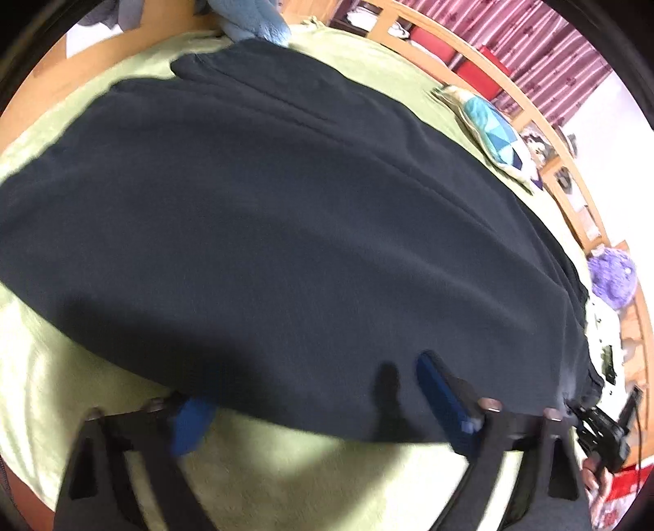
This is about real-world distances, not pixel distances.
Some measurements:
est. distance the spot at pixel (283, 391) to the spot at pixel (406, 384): 7.3 cm.
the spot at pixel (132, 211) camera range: 10.5 cm.
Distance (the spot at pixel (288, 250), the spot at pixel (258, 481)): 12.1 cm.
